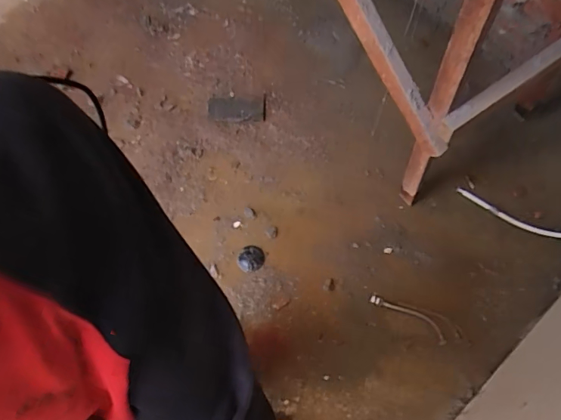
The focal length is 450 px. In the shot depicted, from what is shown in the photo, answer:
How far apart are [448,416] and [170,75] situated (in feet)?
4.45

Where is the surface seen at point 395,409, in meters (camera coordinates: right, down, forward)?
(0.313, 0.543, 1.217)

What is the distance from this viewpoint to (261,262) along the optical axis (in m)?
1.36

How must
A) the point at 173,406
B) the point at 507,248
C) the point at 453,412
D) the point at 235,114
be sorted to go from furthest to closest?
the point at 235,114 > the point at 507,248 > the point at 453,412 > the point at 173,406

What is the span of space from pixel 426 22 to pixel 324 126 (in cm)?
50.1

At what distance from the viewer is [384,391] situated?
1236 mm

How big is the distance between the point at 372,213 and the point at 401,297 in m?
0.27

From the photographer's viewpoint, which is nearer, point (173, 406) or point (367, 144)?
point (173, 406)

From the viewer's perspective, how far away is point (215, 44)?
157.2cm

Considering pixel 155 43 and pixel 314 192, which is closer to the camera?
pixel 314 192

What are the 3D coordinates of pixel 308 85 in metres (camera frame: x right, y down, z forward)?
(0.100, -0.450, 1.622)

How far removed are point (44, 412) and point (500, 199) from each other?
1480 millimetres

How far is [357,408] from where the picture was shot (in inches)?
48.39

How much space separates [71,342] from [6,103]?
11.6cm

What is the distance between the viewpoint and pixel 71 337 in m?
0.22

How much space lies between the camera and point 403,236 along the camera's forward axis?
4.536 feet

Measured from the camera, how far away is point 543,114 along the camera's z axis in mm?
1579

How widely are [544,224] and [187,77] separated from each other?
1.26 meters

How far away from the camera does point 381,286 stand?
133.5cm

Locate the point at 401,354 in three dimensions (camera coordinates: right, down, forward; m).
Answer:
(0.342, 0.411, 1.272)

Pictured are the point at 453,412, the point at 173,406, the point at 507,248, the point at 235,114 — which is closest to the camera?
the point at 173,406

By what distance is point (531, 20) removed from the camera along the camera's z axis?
1.43 m

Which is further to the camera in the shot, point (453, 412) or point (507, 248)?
point (507, 248)
